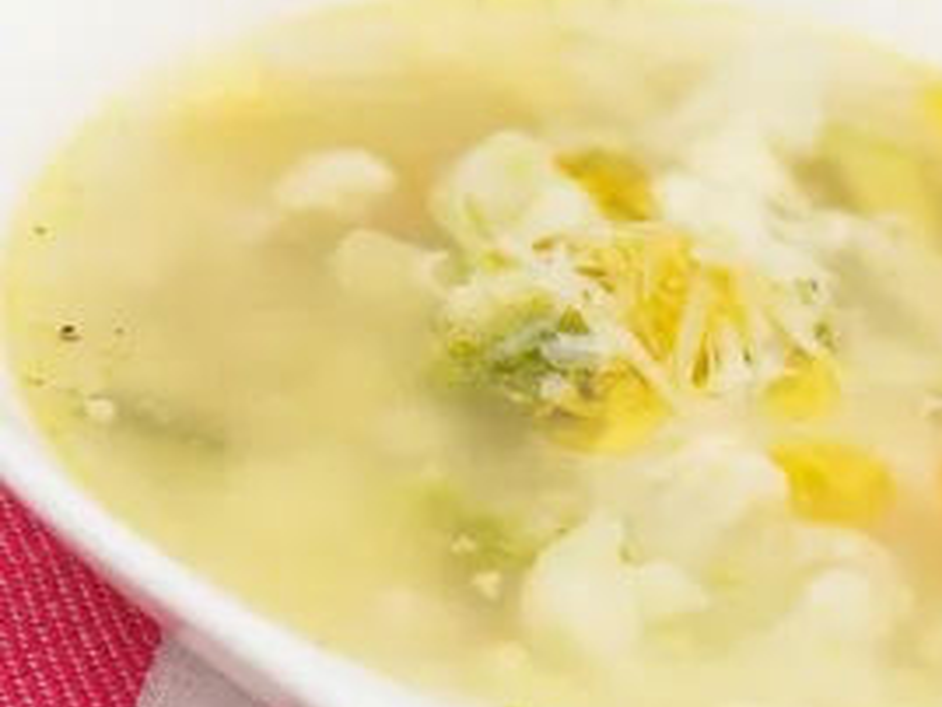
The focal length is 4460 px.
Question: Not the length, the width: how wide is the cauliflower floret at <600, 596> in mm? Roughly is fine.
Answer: I'd estimate 18 mm.

